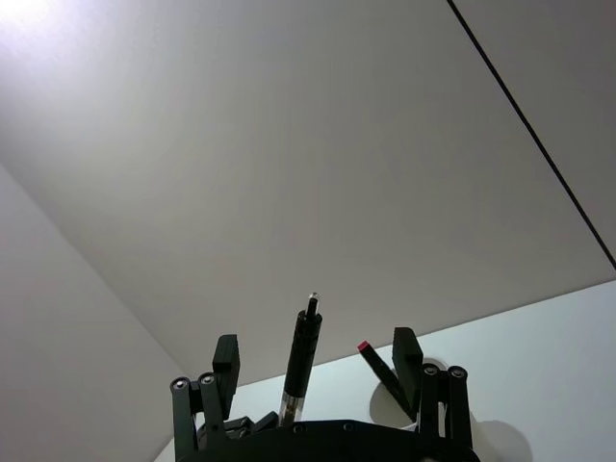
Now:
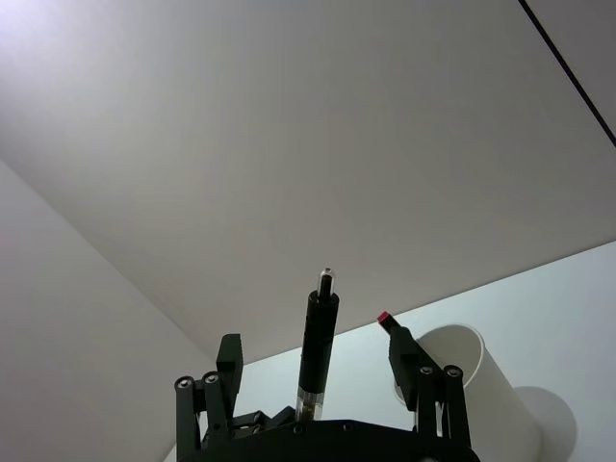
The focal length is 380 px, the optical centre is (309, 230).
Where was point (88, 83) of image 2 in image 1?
[104, 104]
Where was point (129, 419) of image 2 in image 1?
[102, 433]
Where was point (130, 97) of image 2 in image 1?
[142, 121]
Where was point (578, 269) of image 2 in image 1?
[544, 313]
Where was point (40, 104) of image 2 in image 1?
[55, 119]
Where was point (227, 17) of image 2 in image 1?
[241, 60]
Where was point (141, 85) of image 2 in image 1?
[154, 110]
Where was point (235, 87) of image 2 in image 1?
[241, 121]
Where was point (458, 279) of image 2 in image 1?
[435, 316]
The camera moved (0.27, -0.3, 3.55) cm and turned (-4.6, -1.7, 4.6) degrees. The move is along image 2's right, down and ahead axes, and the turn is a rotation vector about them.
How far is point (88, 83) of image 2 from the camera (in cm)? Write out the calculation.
Match in image 1: (104, 104)
Lens distortion: small
Corrected for the turn = (104, 104) rotated by (4.6, 1.7, -4.6) degrees = (102, 88)
Disparity in x = 102 - 88 = 14 px
Pixels from centre = 102 - 309 = -207 px
Depth = (focal length · move right - pixels from centre · move ahead) / disparity = (380 · 0.27 - (-207) · 3.55) / 14 = (102.6 - (-734.85)) / 14 = 837.45 / 14 = 59.8 cm
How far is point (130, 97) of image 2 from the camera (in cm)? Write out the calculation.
Match in image 1: (142, 121)
Lens distortion: small
Corrected for the turn = (142, 121) rotated by (4.6, 1.7, -4.6) degrees = (142, 102)
Disparity in x = 142 - 130 = 12 px
Pixels from centre = 142 - 309 = -167 px
Depth = (focal length · move right - pixels from centre · move ahead) / disparity = (380 · 0.27 - (-167) · 3.55) / 12 = (102.6 - (-592.85)) / 12 = 695.45 / 12 = 58.0 cm
